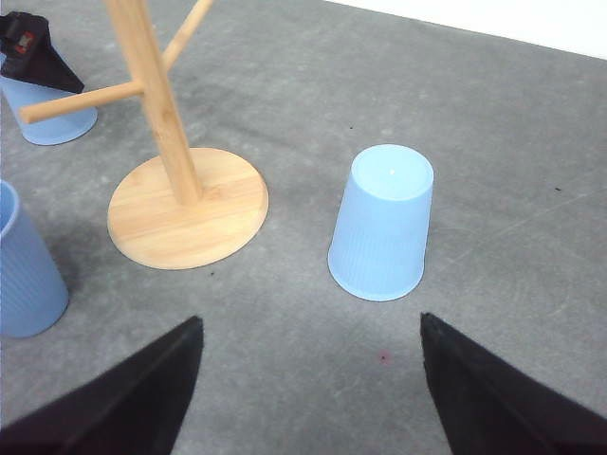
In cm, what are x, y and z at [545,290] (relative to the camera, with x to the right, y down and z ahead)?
(19.5, 5.4, 35.9)

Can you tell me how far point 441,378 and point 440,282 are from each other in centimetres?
26.7

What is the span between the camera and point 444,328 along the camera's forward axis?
11.6cm

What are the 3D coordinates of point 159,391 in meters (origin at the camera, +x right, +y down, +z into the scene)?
(-0.033, 0.036, 0.094)

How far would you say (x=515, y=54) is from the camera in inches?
23.40

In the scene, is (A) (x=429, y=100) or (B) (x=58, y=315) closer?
(B) (x=58, y=315)

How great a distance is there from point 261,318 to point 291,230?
0.09 metres

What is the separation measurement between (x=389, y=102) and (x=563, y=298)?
29.4 cm

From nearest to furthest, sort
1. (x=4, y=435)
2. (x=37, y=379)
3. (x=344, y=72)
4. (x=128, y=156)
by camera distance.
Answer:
(x=4, y=435) → (x=37, y=379) → (x=128, y=156) → (x=344, y=72)

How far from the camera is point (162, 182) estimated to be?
42.1 cm

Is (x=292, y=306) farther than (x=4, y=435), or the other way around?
(x=292, y=306)

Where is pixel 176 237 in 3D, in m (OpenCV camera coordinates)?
(-0.119, 0.010, 0.380)

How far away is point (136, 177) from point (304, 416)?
27.9cm

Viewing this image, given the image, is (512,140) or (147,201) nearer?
(147,201)

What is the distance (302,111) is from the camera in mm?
515

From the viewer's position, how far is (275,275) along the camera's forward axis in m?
0.37

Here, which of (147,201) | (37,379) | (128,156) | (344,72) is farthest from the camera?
(344,72)

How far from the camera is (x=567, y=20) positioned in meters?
0.58

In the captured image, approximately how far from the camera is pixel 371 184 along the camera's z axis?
0.946 ft

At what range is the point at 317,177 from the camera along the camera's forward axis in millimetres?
444

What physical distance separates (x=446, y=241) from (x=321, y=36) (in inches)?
15.37

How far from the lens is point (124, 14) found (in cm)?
26.7
